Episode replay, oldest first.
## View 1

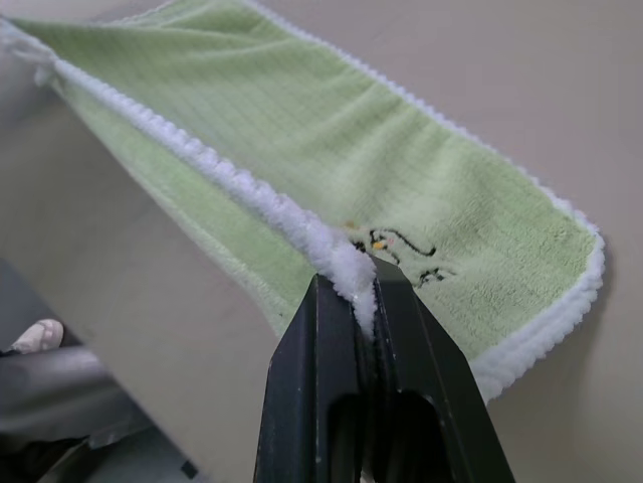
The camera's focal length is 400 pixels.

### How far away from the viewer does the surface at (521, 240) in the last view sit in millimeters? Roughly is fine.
around 167 millimetres

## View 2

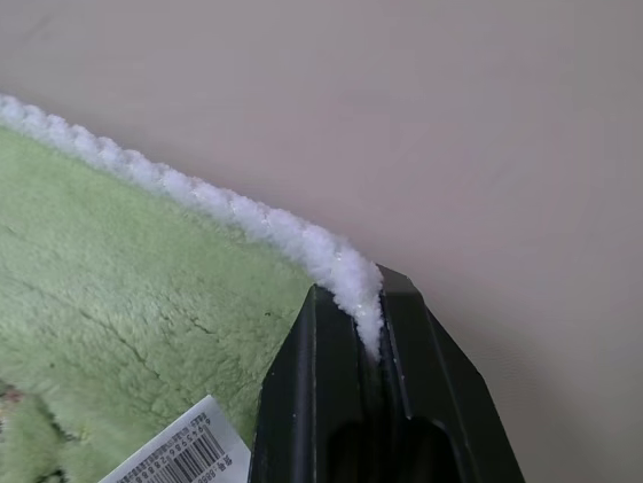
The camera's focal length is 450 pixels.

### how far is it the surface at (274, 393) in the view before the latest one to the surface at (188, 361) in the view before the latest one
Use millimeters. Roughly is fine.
around 148 millimetres

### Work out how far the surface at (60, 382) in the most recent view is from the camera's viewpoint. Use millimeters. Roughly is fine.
around 91 millimetres

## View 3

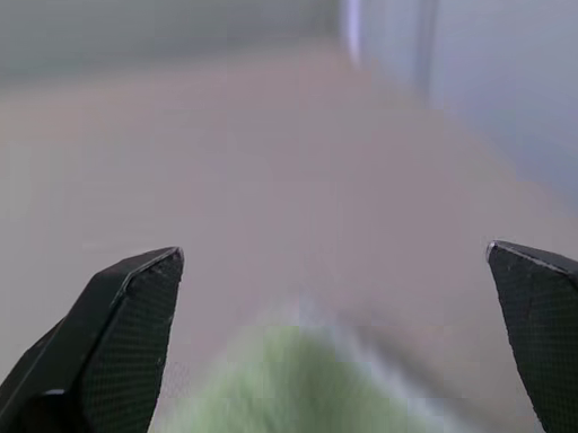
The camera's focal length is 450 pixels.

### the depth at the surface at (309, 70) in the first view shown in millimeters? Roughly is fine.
around 264 millimetres

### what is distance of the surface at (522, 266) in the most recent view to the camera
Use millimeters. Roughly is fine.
around 88 millimetres

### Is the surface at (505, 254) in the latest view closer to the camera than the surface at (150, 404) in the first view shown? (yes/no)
yes

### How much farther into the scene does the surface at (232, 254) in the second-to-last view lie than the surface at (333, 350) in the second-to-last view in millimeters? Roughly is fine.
around 33 millimetres

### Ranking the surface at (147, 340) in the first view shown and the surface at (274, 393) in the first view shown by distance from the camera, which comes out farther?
the surface at (147, 340) in the first view shown

